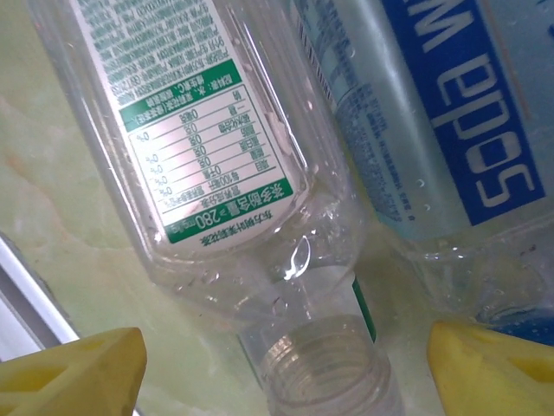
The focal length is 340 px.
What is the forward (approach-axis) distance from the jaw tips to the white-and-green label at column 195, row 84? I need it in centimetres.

0.9 centimetres

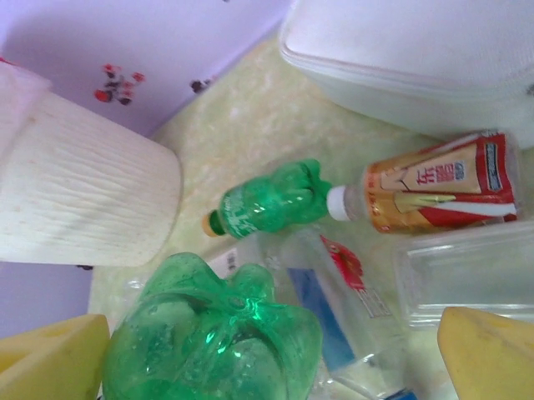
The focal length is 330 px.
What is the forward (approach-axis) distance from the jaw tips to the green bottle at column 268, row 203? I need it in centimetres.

20.9 centimetres

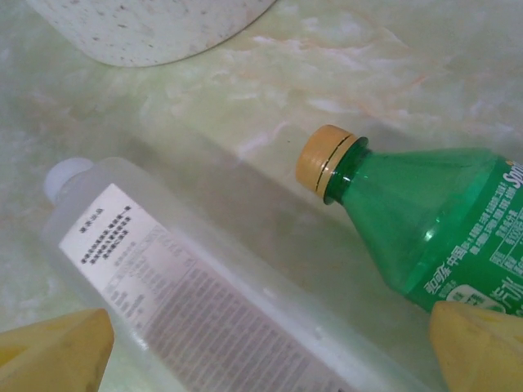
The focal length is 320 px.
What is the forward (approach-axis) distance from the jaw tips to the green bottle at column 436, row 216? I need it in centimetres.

1.6 centimetres

